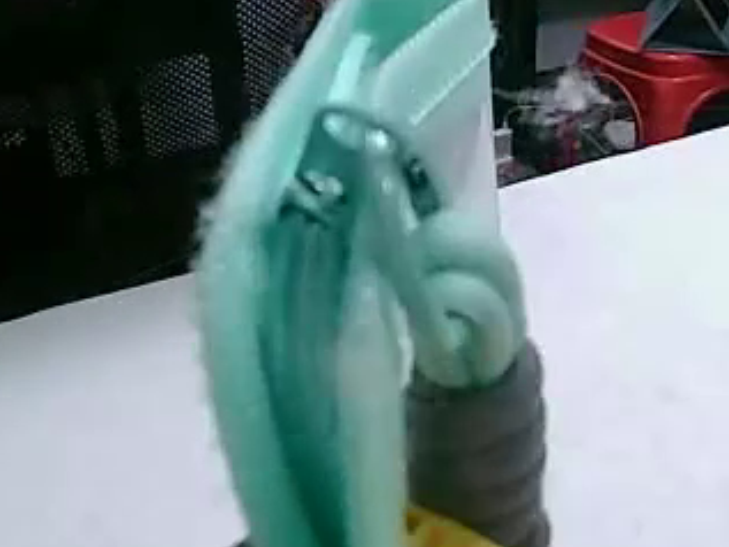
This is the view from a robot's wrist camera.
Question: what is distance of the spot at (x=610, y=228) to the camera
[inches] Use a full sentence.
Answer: From the viewpoint of this photo, the spot at (x=610, y=228) is 21.5 in away.

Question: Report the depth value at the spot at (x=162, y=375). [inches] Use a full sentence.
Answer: The distance from the camera to the spot at (x=162, y=375) is 18.1 in.

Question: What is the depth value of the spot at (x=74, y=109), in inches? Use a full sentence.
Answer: In this image, the depth of the spot at (x=74, y=109) is roughly 23.0 in.

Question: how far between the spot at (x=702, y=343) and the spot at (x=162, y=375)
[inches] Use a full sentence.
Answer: The distance from the spot at (x=702, y=343) to the spot at (x=162, y=375) is 9.4 in.

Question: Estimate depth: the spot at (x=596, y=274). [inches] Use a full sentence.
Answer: Along the camera's viewing axis, the spot at (x=596, y=274) is 19.9 in out.

